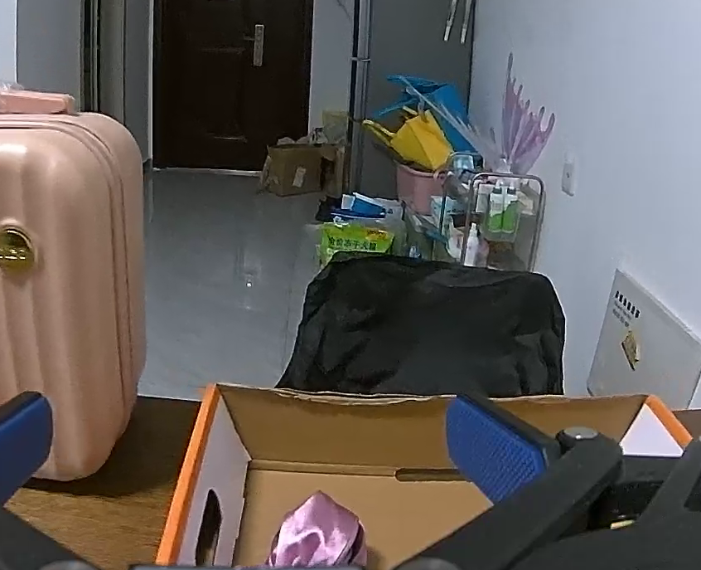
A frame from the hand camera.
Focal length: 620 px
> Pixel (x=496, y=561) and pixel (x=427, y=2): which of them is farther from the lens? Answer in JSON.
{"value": "pixel (x=427, y=2)"}
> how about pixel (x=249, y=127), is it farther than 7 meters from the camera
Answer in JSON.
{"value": false}
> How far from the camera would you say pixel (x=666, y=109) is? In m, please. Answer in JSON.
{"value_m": 1.20}
